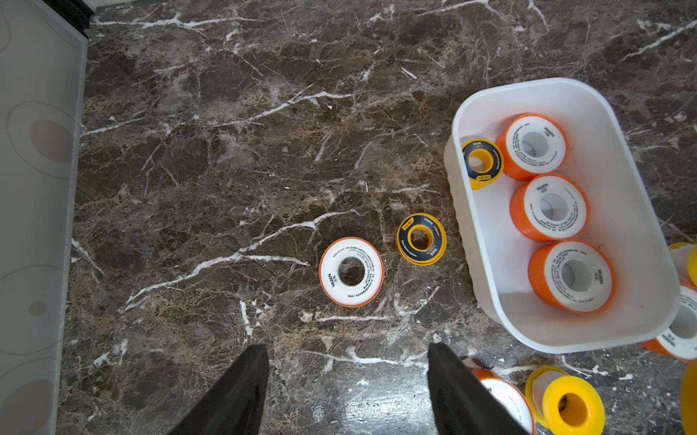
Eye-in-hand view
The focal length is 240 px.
**Question:** What's the straight-line gap from fingertip to the white plastic rounded storage box @ x=623, y=231? No need to be exact.
**Answer:** Around 32cm.

**Question:** So how far away from us is the yellow dark-faced spool @ x=422, y=257 in this picture? No need to be exact.
**Answer:** Around 28cm.

**Question:** What left-right shift would put the TCP in line with the yellow dark-faced spool @ x=422, y=257? No need to be exact.
**Answer:** 9cm right.

